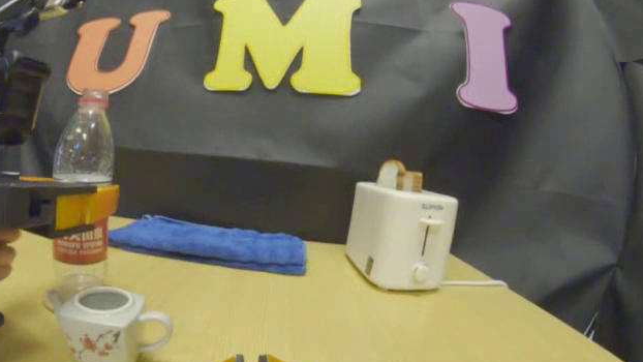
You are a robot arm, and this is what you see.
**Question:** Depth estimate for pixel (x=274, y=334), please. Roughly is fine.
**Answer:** 30 centimeters.

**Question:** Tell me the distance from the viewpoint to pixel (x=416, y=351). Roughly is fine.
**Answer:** 30 centimeters.

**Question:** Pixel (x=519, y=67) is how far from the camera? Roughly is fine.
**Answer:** 63 centimeters.

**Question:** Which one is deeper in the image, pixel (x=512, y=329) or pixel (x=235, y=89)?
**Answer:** Pixel (x=235, y=89).

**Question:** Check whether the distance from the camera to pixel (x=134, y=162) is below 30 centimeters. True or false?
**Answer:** False.

